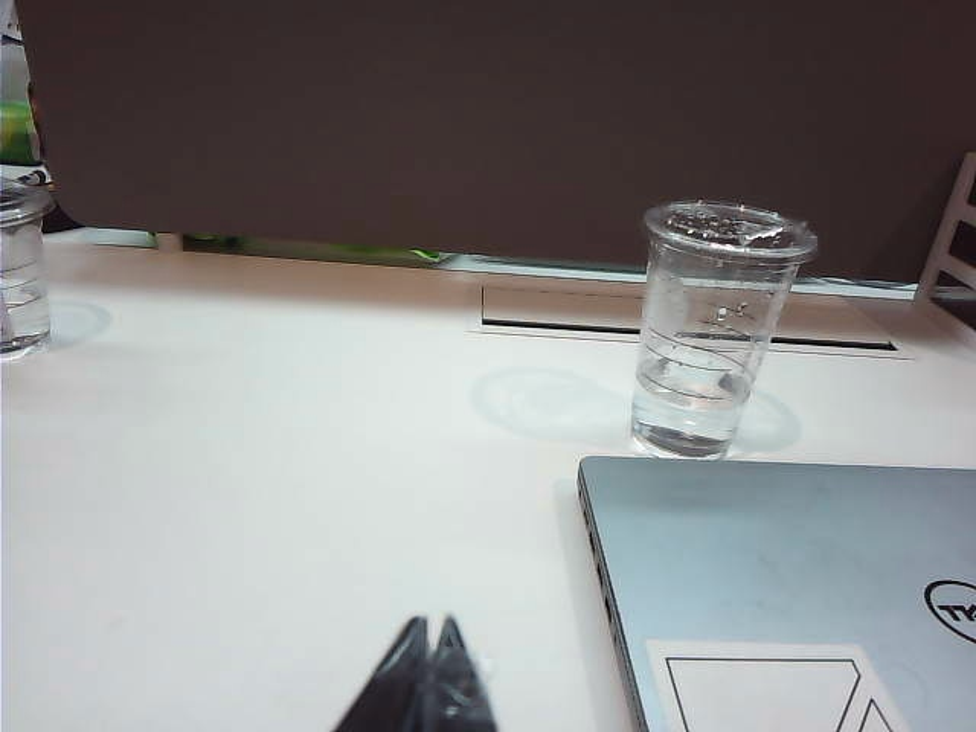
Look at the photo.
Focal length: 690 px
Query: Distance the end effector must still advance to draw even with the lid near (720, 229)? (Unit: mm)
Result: Around 305 mm forward.
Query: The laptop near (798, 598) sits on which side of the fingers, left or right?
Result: The answer is right.
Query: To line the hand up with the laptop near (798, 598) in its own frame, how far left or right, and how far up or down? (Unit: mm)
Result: Move 138 mm right and 157 mm down.
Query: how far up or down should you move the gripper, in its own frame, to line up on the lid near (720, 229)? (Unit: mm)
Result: The gripper should go 38 mm down.
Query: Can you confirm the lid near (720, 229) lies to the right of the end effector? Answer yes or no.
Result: yes
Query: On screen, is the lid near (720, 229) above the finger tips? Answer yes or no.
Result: Yes.
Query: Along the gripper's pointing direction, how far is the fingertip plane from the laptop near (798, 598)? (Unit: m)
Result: About 0.155 m, forward only.
